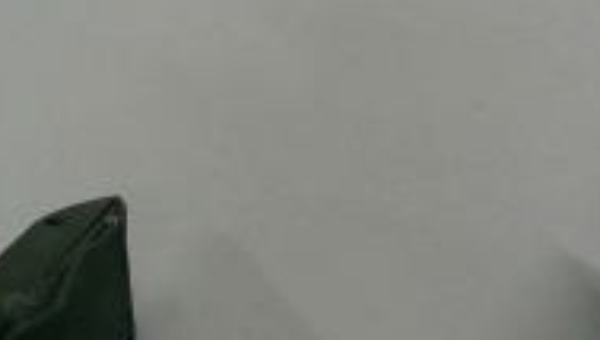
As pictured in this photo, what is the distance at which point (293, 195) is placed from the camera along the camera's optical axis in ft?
0.392

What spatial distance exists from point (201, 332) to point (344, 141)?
42 millimetres

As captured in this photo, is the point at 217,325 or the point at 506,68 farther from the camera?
the point at 506,68

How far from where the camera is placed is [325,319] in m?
0.107

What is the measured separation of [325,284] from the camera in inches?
4.35

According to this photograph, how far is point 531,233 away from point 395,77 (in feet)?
0.128

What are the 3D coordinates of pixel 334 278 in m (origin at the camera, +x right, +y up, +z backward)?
(0.006, -0.018, -0.111)

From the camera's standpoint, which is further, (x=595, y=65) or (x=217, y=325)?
(x=595, y=65)

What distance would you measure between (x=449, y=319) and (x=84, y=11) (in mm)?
91

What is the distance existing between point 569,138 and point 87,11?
0.314ft

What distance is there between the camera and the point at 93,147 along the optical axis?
0.402ft

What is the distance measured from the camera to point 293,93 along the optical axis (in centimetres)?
13.0

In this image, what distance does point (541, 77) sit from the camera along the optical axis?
0.433ft

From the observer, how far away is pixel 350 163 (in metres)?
0.122

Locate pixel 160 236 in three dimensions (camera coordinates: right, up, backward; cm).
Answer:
(-2.3, -1.1, -11.5)

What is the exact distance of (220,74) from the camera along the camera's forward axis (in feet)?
0.434

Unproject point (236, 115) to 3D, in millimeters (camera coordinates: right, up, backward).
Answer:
(-11, 10, -127)

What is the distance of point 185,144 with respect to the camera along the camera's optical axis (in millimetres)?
124
